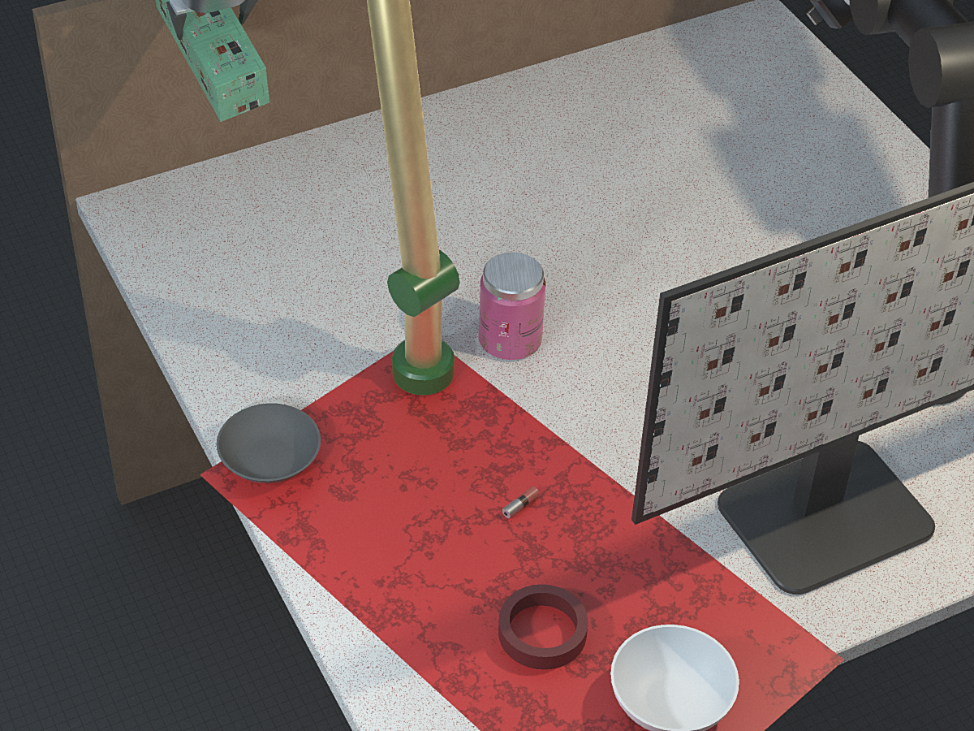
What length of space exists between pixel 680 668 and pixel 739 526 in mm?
217

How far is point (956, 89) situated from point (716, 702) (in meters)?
0.741

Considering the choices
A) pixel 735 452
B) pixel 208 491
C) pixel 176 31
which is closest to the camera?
pixel 735 452

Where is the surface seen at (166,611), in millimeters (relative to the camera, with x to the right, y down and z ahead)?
(-496, 380, 2977)

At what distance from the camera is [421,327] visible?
2343mm

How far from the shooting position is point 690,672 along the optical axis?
6.965 feet

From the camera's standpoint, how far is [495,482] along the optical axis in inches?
91.13

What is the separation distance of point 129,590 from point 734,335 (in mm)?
1388

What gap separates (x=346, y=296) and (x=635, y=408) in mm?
417

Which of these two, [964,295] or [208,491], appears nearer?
[964,295]

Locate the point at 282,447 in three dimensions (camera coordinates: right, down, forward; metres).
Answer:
(-0.248, 0.100, 2.339)

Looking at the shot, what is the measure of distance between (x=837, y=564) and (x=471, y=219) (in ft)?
2.406

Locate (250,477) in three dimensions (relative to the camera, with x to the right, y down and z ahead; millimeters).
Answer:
(-283, 133, 2296)

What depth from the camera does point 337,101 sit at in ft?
9.036

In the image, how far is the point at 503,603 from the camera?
2.160 m

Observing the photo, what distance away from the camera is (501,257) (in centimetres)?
241.3

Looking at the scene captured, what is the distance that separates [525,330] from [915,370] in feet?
1.665

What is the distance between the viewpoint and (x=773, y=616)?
2187 millimetres

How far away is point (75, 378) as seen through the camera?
331.2cm

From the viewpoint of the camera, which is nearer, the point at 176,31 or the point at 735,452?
the point at 735,452

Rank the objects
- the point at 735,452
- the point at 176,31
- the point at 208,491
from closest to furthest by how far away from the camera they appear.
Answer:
the point at 735,452 < the point at 176,31 < the point at 208,491

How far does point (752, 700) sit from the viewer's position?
2.108m
